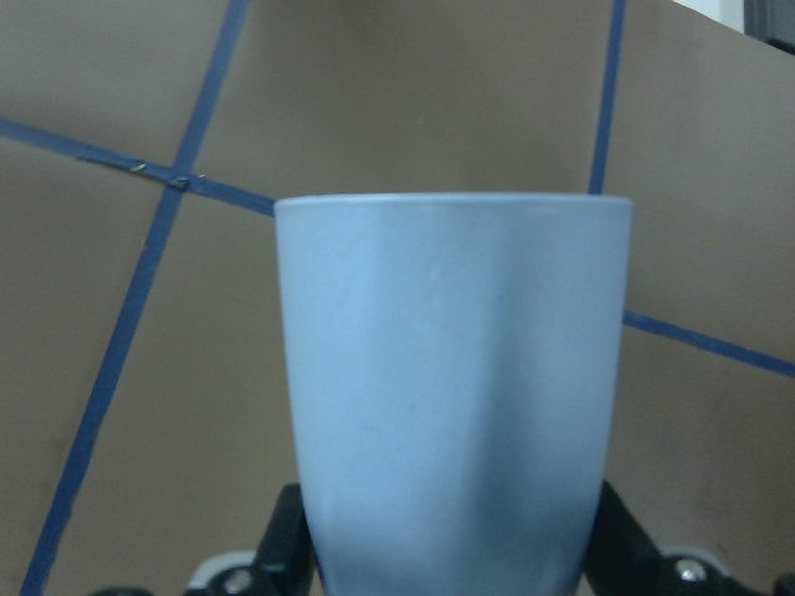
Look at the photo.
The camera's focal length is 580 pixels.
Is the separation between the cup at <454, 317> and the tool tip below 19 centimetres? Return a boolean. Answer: True
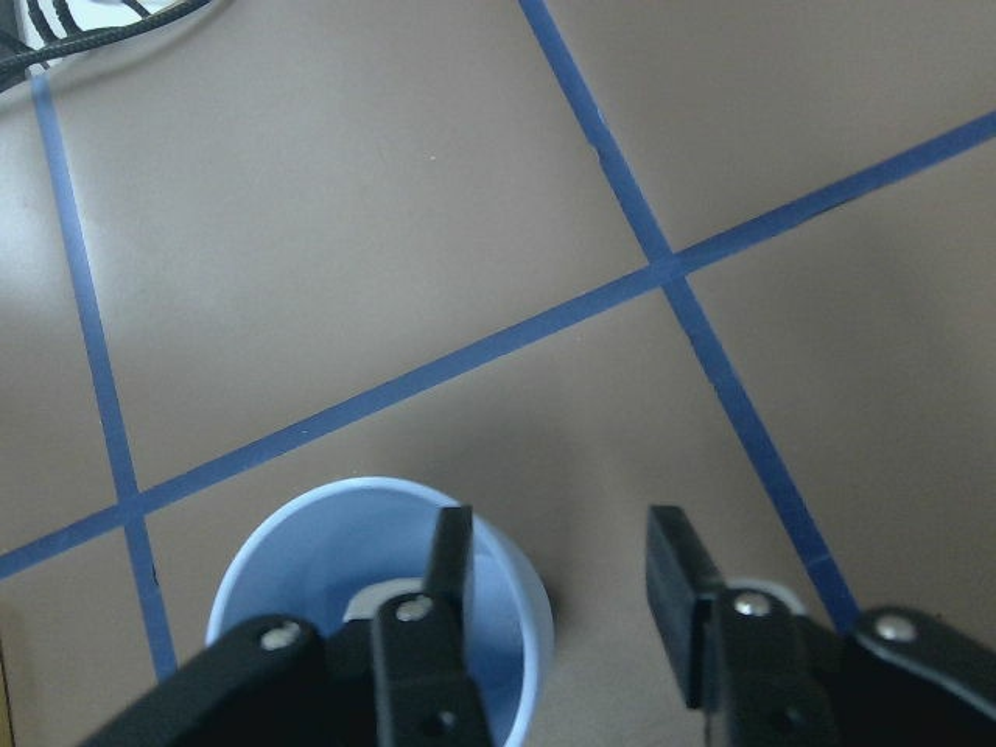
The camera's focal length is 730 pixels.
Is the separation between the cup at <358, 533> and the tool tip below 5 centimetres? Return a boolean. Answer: False
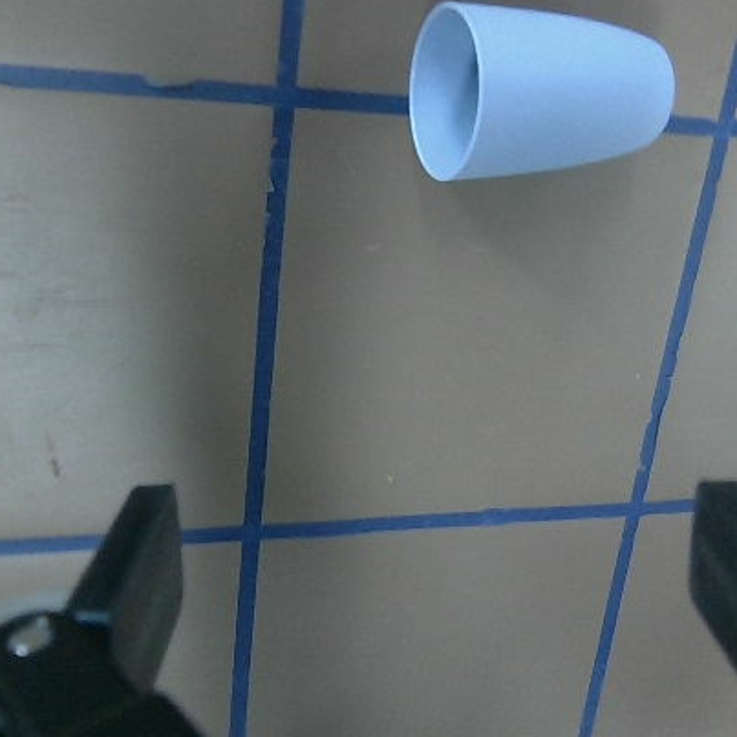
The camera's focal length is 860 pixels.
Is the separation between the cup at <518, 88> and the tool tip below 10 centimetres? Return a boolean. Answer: False
